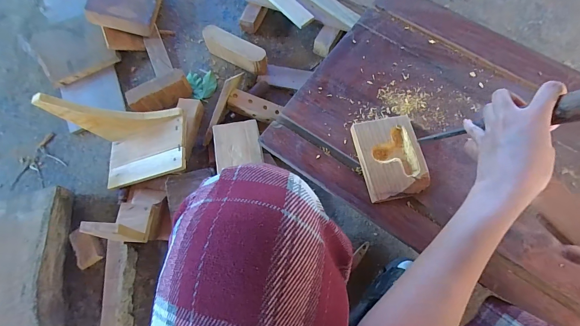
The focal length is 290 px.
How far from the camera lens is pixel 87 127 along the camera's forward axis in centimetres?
65.8

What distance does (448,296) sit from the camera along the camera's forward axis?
0.273 meters

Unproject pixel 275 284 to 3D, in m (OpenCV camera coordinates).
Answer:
(-0.008, 0.064, 0.152)

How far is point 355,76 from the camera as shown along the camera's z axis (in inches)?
22.98

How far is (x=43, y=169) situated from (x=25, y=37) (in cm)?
39.0

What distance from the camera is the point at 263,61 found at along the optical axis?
2.480 feet

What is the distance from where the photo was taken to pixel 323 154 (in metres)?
0.525

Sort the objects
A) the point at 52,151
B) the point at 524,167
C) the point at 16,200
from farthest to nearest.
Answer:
1. the point at 52,151
2. the point at 16,200
3. the point at 524,167

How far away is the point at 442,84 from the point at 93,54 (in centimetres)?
88.5

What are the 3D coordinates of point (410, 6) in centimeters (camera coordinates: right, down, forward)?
(27.9, -36.1, 65.9)

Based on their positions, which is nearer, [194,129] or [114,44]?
[194,129]

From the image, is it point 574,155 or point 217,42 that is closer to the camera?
point 574,155

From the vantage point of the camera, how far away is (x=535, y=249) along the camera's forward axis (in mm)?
464

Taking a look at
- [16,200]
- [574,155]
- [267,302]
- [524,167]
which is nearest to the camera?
[267,302]

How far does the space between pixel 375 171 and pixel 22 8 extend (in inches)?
46.73

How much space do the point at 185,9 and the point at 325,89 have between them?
62.2 cm

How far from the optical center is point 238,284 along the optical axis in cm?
14.9

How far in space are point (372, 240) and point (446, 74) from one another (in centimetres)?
39.1

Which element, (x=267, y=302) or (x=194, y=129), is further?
(x=194, y=129)

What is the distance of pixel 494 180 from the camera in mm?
301

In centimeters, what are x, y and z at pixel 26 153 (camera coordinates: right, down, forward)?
(-67.4, -2.4, 73.1)

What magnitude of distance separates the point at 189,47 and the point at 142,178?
1.441 feet

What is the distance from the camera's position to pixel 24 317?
522mm
